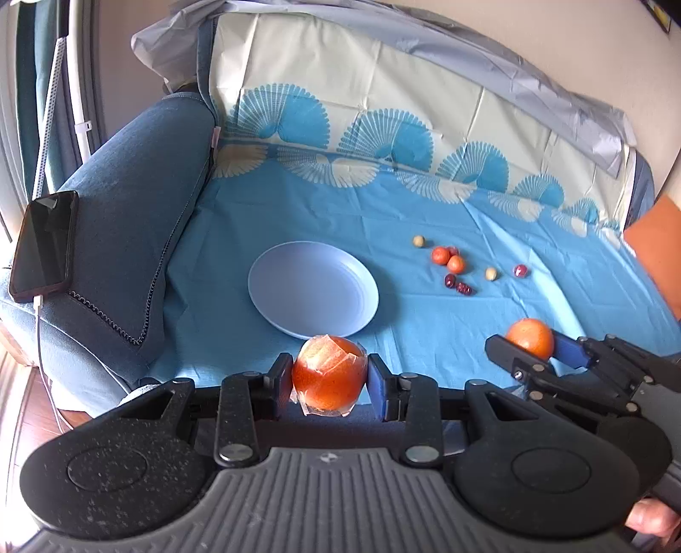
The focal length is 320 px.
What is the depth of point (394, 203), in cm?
72.6
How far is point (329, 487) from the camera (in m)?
0.051
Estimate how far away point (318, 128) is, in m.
0.725
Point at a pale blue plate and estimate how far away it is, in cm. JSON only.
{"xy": [310, 289], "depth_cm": 48.8}
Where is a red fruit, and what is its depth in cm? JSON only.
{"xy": [441, 256], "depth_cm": 59.1}
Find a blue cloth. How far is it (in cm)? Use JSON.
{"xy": [585, 285], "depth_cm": 68.8}
